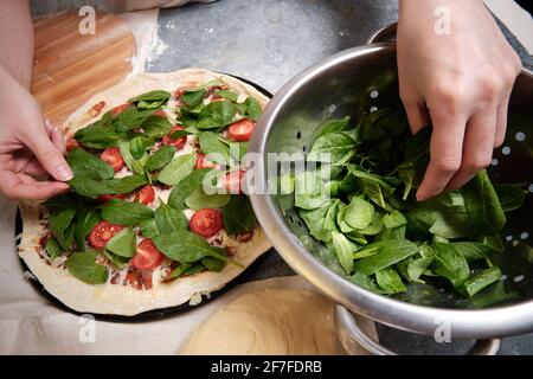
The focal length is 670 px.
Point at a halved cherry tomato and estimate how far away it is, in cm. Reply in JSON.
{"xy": [103, 233], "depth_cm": 76.8}
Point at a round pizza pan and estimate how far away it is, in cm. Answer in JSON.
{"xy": [155, 312], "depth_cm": 72.8}
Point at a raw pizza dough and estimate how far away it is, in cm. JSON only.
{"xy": [129, 294], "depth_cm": 73.9}
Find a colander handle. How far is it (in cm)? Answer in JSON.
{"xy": [377, 348], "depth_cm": 57.5}
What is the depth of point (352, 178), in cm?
67.0
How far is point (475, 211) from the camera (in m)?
0.642
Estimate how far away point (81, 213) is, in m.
0.778
